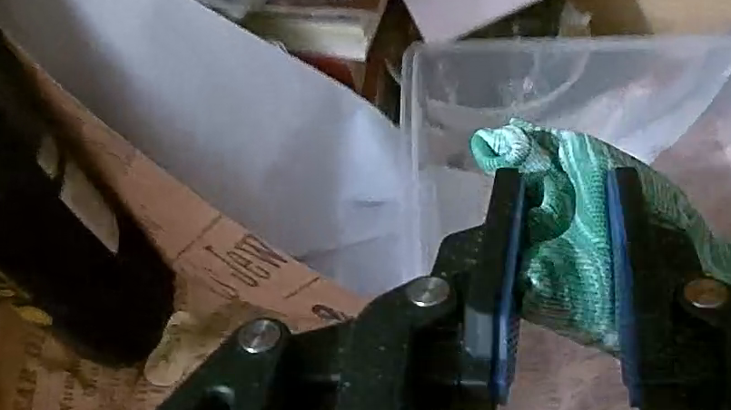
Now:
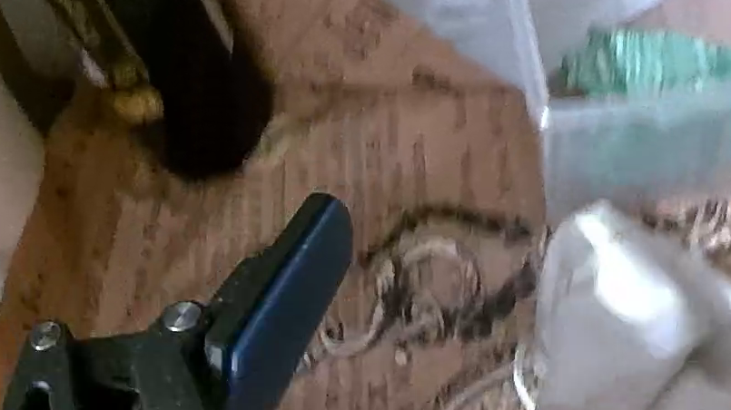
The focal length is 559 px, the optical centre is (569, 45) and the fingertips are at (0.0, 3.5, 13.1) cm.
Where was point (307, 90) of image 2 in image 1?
[205, 291]
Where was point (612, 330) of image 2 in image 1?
out of view
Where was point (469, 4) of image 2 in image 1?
[386, 199]
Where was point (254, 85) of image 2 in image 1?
[153, 268]
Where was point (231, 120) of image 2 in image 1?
[131, 304]
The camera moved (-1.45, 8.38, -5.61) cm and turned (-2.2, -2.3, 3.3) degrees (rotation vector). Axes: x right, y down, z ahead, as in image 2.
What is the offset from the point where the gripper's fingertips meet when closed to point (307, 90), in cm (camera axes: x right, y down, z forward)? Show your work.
Match in image 1: (205, 291)
Lens distortion: too large to triangulate
Depth ≈ 25.3 cm
Right of the camera ≈ -12.9 cm
Down from the camera ≈ 2.2 cm
Offset = (right, down, depth) − fingertips = (-12.9, 2.2, 25.3) − (0.0, 3.5, 13.1) = (-12.9, -1.3, 12.2) cm
Between the fingers? no
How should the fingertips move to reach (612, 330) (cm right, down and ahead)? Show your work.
Match in image 1: out of view, so can't triangulate
Depth ≈ 12.8 cm
Right of the camera ≈ 1.1 cm
Down from the camera ≈ 7.2 cm
Offset = (right, down, depth) − fingertips = (1.1, 7.2, 12.8) − (0.0, 3.5, 13.1) = (1.1, 3.7, -0.3) cm
Between the fingers? no
